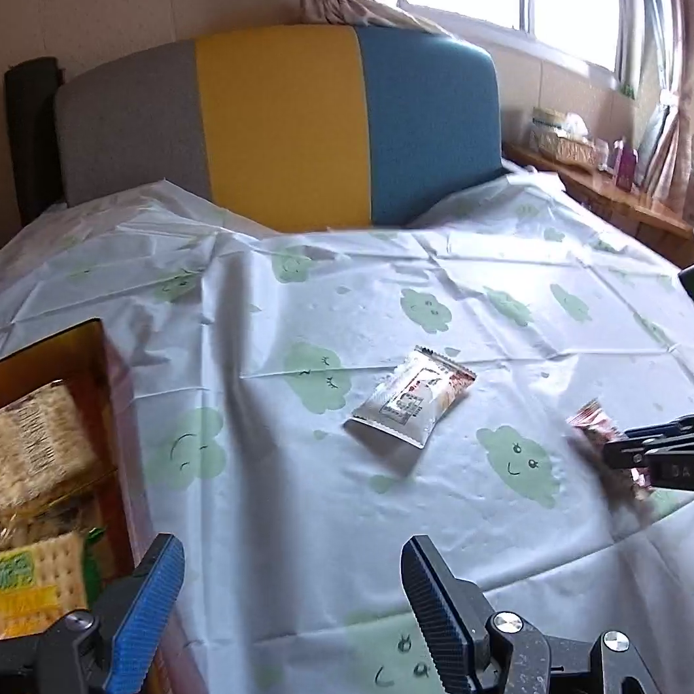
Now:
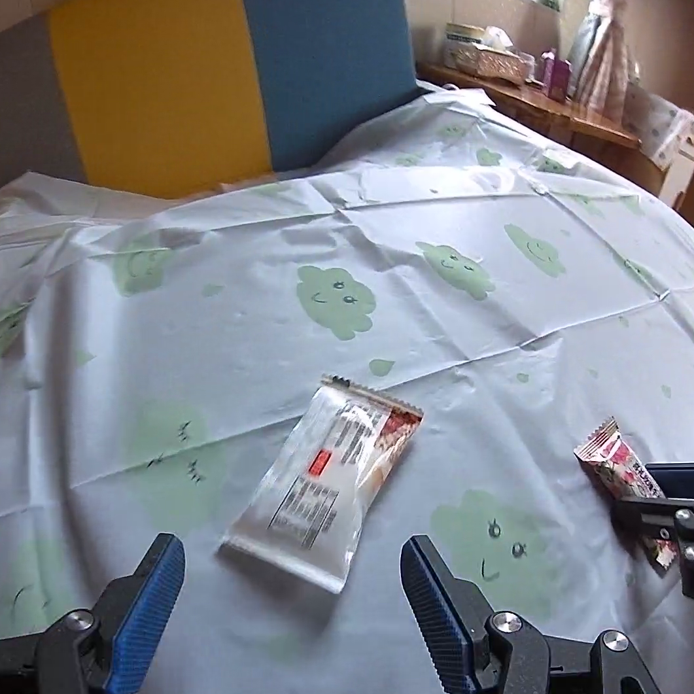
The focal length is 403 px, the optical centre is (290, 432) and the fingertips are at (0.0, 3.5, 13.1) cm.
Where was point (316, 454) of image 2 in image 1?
[410, 381]
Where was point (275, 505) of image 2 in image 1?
[384, 401]
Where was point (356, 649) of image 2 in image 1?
[426, 492]
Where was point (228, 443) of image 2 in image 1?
[353, 371]
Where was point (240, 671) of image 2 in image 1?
[351, 494]
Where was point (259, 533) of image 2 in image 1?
[372, 415]
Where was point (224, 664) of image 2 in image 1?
[340, 489]
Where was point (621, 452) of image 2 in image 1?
[601, 421]
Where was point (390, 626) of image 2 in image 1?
[448, 483]
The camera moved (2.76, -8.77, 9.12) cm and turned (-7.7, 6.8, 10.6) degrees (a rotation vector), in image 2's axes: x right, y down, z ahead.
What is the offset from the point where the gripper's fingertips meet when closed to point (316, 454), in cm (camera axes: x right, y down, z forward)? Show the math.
In image 1: (410, 381)
Lens distortion: small
Corrected for the turn = (410, 381) rotated by (7.7, -6.8, -10.6) degrees = (346, 310)
Disparity in y = 310 − 454 = -144 px
Pixels from centre = 310 − 432 = -122 px
Depth = (focal length × move down − pixels from centre × move ahead) ÷ disparity = (403 × (-8.77) − (-122) × 9.12) ÷ (-144) = (-3534.31 − (-1112.64)) ÷ (-144) = -2421.67 ÷ (-144) = 16.8 cm
Right of the camera = (x − centre x) × depth ÷ focal length = (316 − 290) × 16.8 ÷ 403 = 1.1 cm
Down from the camera = (y − centre y) × depth ÷ focal length = (454 − 432) × 16.8 ÷ 403 = 0.9 cm
From the fingertips = (right, down, depth) − fingertips = (1.1, 0.9, 16.8) − (0.0, 3.5, 13.1) = (1.1, -2.6, 3.7) cm
Would closing now pinch that exact spot? no
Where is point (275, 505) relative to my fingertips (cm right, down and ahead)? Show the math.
In image 1: (384, 401)
Lens distortion: small
Corrected for the turn = (384, 401) rotated by (7.7, -6.8, -10.6) degrees = (324, 334)
Disparity in y = 334 − 505 = -171 px
Pixels from centre = 334 − 432 = -98 px
Depth = (focal length × move down − pixels from centre × move ahead) ÷ disparity = (403 × (-8.77) − (-98) × 9.12) ÷ (-171) = (-3534.31 − (-893.76)) ÷ (-171) = -2640.55 ÷ (-171) = 15.4 cm
Right of the camera = (x − centre x) × depth ÷ focal length = (275 − 290) × 15.4 ÷ 403 = -0.6 cm
Down from the camera = (y − centre y) × depth ÷ focal length = (505 − 432) × 15.4 ÷ 403 = 2.8 cm
From the fingertips = (right, down, depth) − fingertips = (-0.6, 2.8, 15.4) − (0.0, 3.5, 13.1) = (-0.6, -0.7, 2.3) cm
Would closing now pinch that exact spot? no
